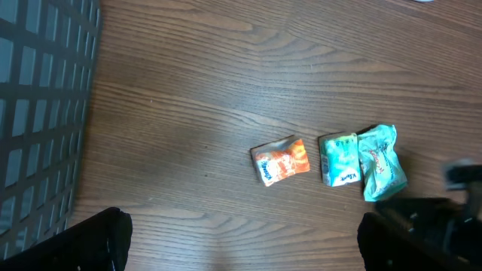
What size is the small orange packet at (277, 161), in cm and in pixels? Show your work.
Real span ~ 7.5 cm
Endpoints: (256, 168), (306, 152)
Apparent span = sqrt((306 - 256)**2 + (168 - 152)**2) = 52 px
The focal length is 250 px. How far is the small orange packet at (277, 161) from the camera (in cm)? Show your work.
Distance from the camera = focal length * real span / apparent span = 250 * 7.5 / 52 = 36.1 cm
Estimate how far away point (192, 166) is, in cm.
35.7
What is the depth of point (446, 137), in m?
0.42
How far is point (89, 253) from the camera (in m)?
0.07
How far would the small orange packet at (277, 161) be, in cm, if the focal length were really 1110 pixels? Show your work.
Distance from the camera = focal length * real span / apparent span = 1110 * 7.5 / 52 = 160.1 cm
